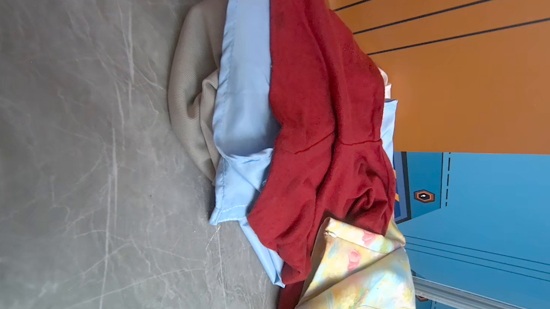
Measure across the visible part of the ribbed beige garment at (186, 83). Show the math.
Actual size ≈ 3.4 cm
Edge pixels: (168, 83), (217, 85)
Apparent size = √((217 - 168)² + (85 - 83)²) = 49 px
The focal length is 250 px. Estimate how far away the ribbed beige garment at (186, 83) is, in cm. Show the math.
Distance = focal length × actual size / apparent size = 250 × 3.4 / 49 = 17.3 cm
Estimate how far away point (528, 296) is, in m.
0.690
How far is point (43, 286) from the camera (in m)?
0.138
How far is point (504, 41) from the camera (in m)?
0.324
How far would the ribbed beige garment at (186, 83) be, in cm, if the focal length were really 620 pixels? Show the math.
Distance = focal length × actual size / apparent size = 620 × 3.4 / 49 = 43.0 cm
